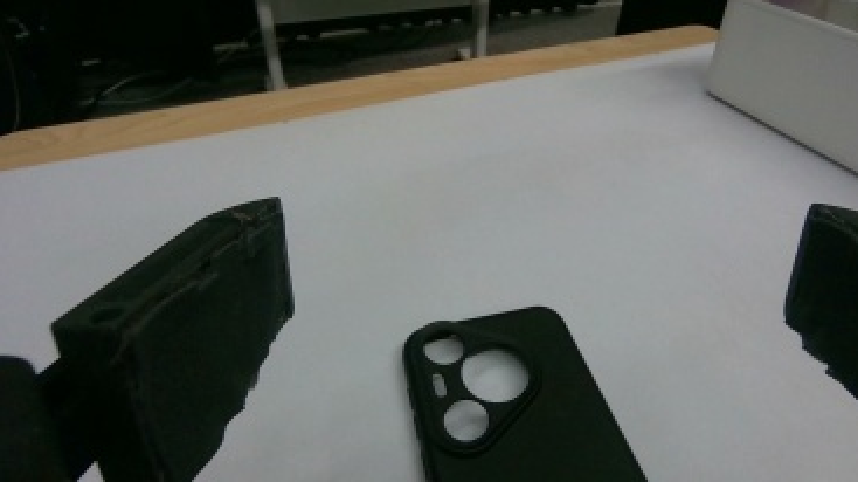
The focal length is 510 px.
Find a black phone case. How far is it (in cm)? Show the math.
Position in the image: (550, 441)
Edges: (418, 420), (600, 392)
Size in the image = √((600 - 418)² + (420 - 392)²) = 184 px
Actual size ≈ 7.4 cm
Depth = focal length × actual size / size in the image = 510 × 7.4 / 184 = 20.5 cm
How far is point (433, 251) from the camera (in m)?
0.282
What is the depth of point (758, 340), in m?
0.250
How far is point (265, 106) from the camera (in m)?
0.434
